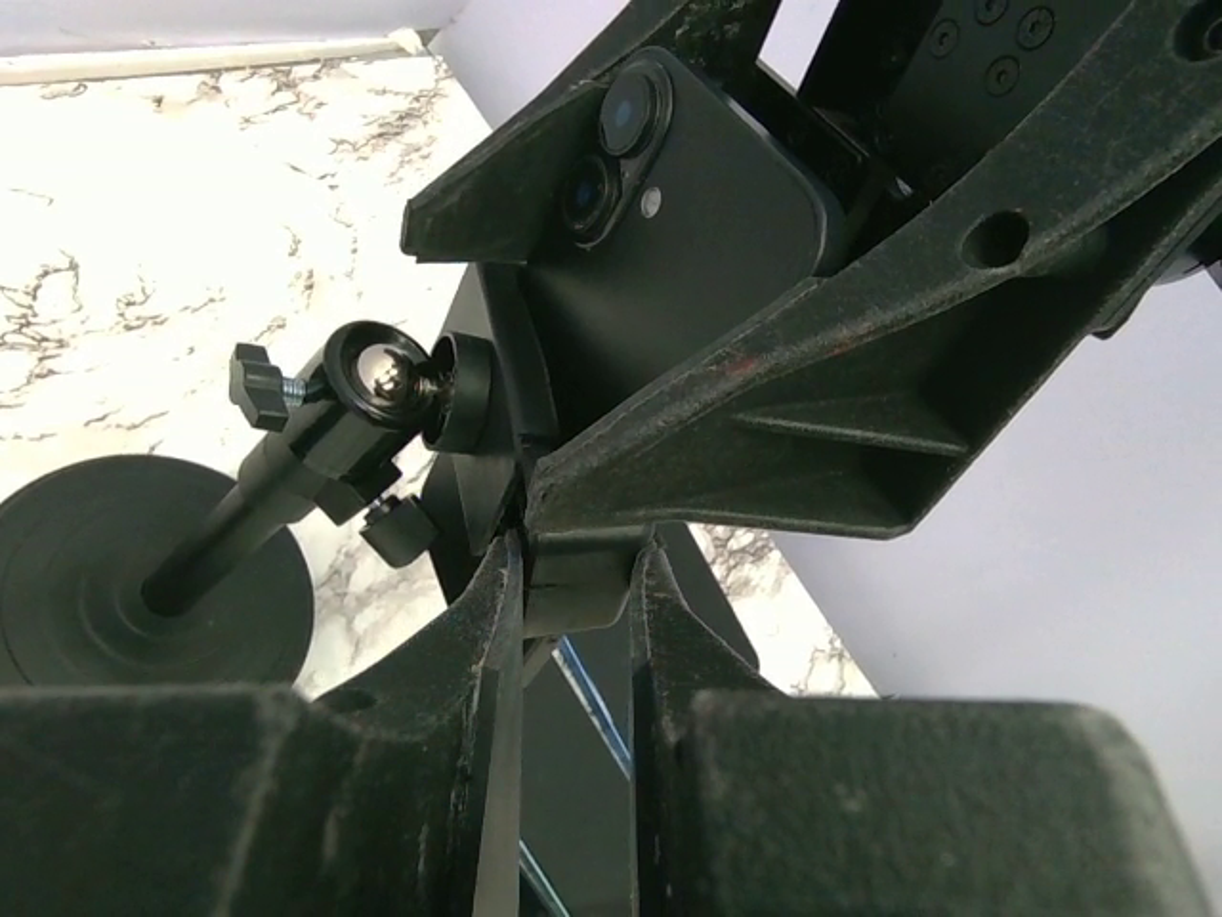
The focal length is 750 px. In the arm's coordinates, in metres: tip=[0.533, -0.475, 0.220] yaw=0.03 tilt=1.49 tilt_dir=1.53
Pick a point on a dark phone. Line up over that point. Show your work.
Dark phone: at (690, 220)
Where the gripper would land: (584, 561)
Offset right in the image: about -0.019 m, after correcting for the viewing angle (in raw pixels, the point is right of the landing spot)
Offset up in the image: about 0.046 m
Image right, in the arm's axes = (cos(yaw), sin(yaw)) = (cos(0.03), sin(0.03)) = (1.000, 0.030)
Image up, in the arm's axes = (-sin(yaw), cos(yaw)) = (-0.030, 1.000)
Move = offset right * image right + offset up * image up = -0.019 * (1.000, 0.030) + 0.046 * (-0.030, 1.000) = (-0.020, 0.045) m
Target = tip + move = (0.533, -0.475) + (-0.020, 0.045) = (0.513, -0.430) m
Distance to move = sqrt((-0.020)^2 + 0.045^2) = 0.049 m
Lined up before the move (within 0.02 m)? 0.049 >= 0.02, so no
